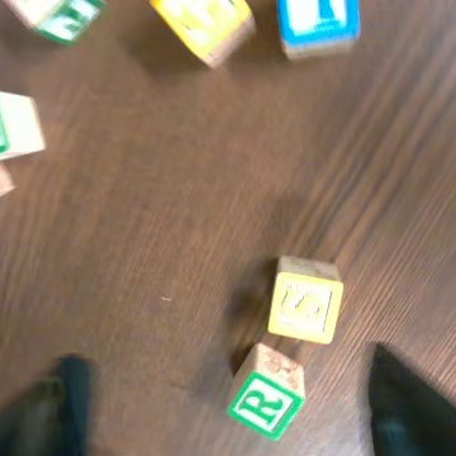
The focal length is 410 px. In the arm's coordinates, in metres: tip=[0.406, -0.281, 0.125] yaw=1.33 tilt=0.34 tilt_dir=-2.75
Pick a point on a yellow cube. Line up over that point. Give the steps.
Yellow cube: pixel (212, 23)
Where the gripper would land: (263, 247)
Offset right in the picture ≈ -0.022 m
Offset up in the picture ≈ 0.105 m
Picture right, in the arm's axes = (cos(yaw), sin(yaw)) = (cos(1.33), sin(1.33)) = (0.238, 0.971)
Picture up, in the arm's axes = (-sin(yaw), cos(yaw)) = (-0.971, 0.238)
Move = offset right · picture right + offset up · picture up = -0.022 · (0.238, 0.971) + 0.105 · (-0.971, 0.238) = (-0.107, 0.004) m
Goal = tip + move = (0.406, -0.281) + (-0.107, 0.004) = (0.299, -0.277) m
Distance to move = √((-0.107)² + 0.004²) = 0.107 m
Lined up before moving (within 0.02 m)? 0.107 ≥ 0.02, so no
